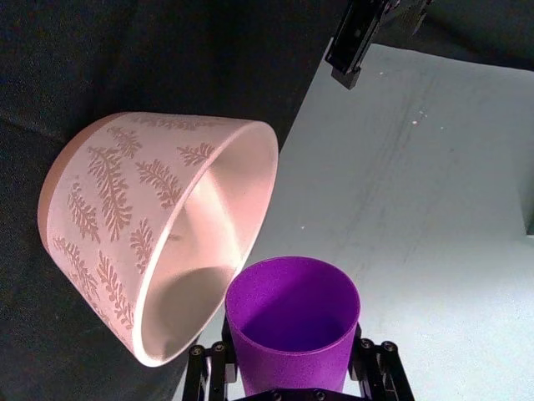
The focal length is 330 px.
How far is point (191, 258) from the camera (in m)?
0.231
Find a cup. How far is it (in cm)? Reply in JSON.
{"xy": [294, 305], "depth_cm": 16.0}
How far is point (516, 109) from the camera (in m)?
0.706
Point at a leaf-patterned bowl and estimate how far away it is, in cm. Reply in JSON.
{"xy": [154, 200], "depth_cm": 12.0}
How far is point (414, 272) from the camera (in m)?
0.710
